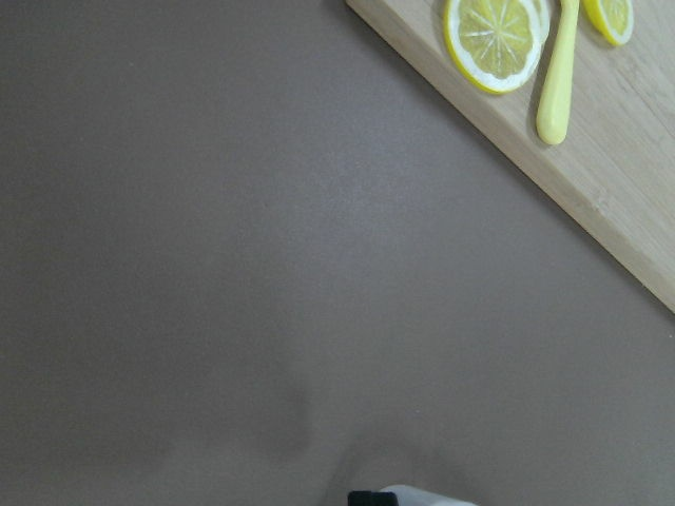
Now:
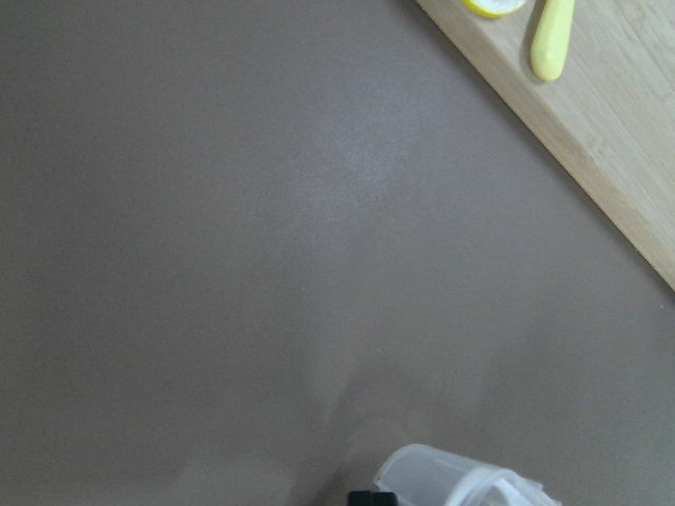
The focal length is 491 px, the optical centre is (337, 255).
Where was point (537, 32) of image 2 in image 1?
[541, 101]
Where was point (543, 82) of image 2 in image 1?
[549, 146]
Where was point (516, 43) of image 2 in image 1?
[522, 113]
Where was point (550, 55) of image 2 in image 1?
[554, 122]
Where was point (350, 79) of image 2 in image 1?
[376, 163]
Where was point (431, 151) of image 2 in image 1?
[452, 219]
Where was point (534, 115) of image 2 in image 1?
[542, 174]
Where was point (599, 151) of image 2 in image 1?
[604, 201]
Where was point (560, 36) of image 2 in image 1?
[562, 102]
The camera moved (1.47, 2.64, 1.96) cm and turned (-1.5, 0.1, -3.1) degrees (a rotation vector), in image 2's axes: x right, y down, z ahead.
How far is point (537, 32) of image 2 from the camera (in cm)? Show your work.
In image 1: (541, 101)
Lens distortion: small
Without the rotation = (541, 101) rotated by (1.5, -0.1, 3.1) degrees = (550, 98)
Parallax in y = 98 - 32 = 66 px
Pixels from centre = 98 - 255 = -157 px
Depth = (focal length * move down - pixels from centre * move ahead) / parallax = (491 * 2.64 - (-157) * 1.96) / 66 = (1296.24 - (-307.72)) / 66 = 1603.96 / 66 = 24.3 cm
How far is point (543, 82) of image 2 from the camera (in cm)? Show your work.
In image 1: (549, 146)
Lens distortion: small
Without the rotation = (549, 146) rotated by (1.5, -0.1, 3.1) degrees = (555, 144)
Parallax in y = 144 - 82 = 62 px
Pixels from centre = 144 - 255 = -111 px
Depth = (focal length * move down - pixels from centre * move ahead) / parallax = (491 * 2.64 - (-111) * 1.96) / 62 = (1296.24 - (-217.56)) / 62 = 1513.8 / 62 = 24.4 cm
